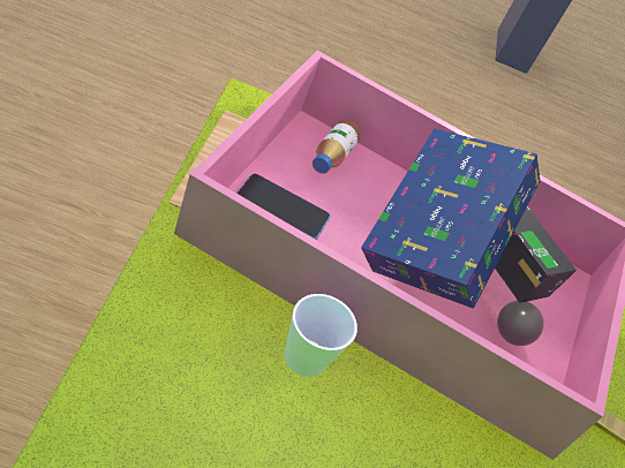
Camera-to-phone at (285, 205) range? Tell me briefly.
Somewhere near 116.9 cm.
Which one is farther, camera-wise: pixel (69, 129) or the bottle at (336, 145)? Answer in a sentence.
That would be pixel (69, 129).
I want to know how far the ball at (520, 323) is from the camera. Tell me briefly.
Looks like 108.7 cm.
